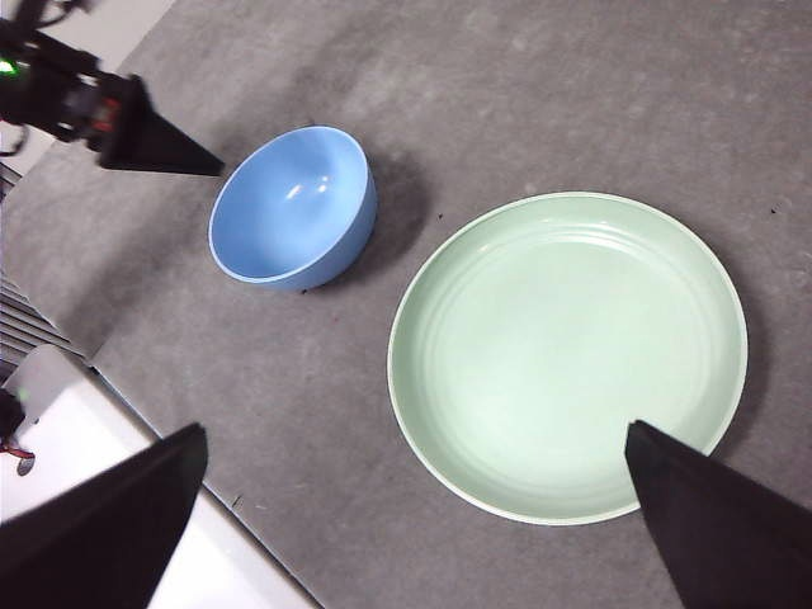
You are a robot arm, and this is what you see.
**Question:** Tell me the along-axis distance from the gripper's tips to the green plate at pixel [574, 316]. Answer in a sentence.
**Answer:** The green plate is 21.5 cm ahead.

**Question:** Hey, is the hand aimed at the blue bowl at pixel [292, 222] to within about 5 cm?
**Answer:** No

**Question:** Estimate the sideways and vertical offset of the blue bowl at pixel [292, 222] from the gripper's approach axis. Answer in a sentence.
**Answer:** Shift 10.2 cm left and 3.6 cm down.

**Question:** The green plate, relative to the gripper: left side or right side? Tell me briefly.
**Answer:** Right, no doubt.

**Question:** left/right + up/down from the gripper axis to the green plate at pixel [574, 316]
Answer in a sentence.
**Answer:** Shift 9.5 cm right and 6.1 cm down.

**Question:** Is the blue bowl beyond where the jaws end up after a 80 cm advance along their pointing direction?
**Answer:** No

